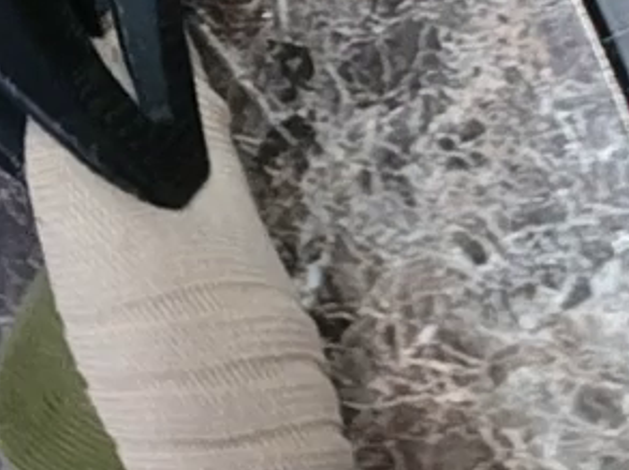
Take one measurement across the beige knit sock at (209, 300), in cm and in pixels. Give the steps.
Physical size ≈ 3.9 cm
Edge pixels: (74, 354), (284, 271)
Size in pixels = √((284 - 74)² + (354 - 271)²) = 226 px
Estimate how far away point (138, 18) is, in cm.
12.5
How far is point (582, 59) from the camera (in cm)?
13.0
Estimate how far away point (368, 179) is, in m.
0.15
